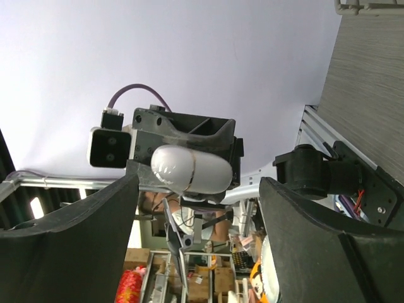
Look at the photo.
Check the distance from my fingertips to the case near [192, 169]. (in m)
The case near [192, 169] is 0.019 meters away.
